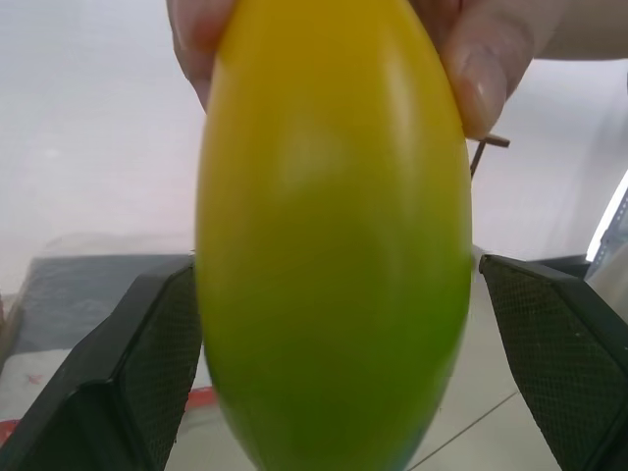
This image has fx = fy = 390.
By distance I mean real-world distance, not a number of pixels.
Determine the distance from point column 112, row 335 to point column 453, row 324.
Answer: 5.9 cm
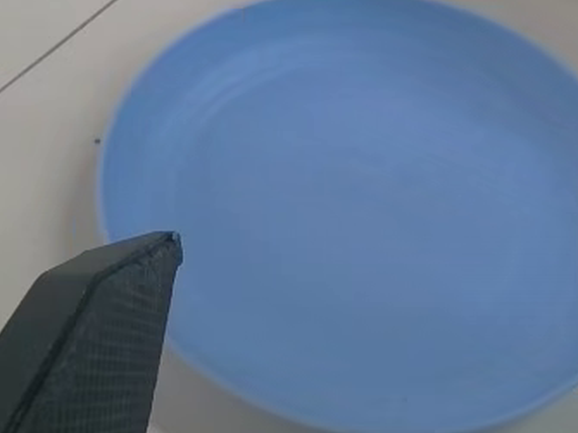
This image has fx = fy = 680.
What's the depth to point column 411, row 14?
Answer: 29.1 cm
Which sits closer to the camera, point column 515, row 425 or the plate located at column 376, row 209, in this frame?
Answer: point column 515, row 425
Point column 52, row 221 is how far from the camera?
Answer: 24.2 cm
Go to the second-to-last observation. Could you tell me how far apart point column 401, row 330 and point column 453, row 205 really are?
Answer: 2.3 cm
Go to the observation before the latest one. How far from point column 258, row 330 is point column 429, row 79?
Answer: 5.0 cm
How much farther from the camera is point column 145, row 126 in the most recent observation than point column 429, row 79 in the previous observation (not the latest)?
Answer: 19.0 cm
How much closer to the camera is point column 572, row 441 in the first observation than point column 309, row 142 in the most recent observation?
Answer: 19.4 cm
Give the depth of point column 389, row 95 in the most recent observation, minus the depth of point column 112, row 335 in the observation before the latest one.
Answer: 21.3 cm
